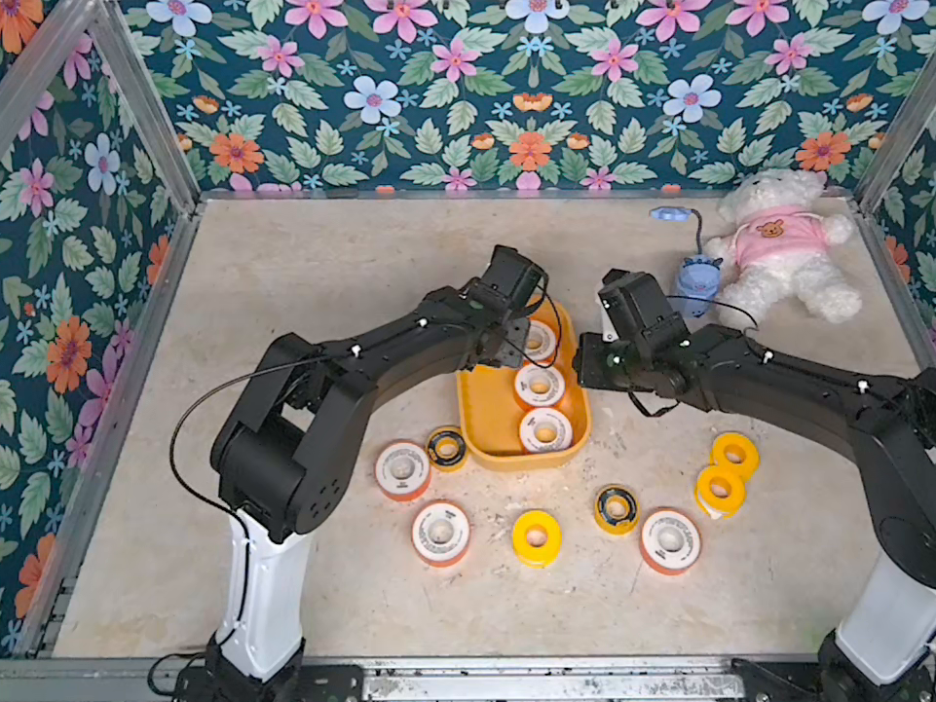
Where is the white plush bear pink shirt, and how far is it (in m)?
(777, 240), 1.059 m
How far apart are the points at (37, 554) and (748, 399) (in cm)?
86.0
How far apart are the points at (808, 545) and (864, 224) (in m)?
0.606
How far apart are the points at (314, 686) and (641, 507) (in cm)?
42.2
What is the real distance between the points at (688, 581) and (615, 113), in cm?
68.1
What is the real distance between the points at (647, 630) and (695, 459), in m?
0.219
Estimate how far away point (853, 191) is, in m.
1.245
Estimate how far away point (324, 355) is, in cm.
56.2
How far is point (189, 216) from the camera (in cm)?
124.7
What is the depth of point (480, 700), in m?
0.765
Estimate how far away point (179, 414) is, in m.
0.972
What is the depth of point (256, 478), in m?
0.527
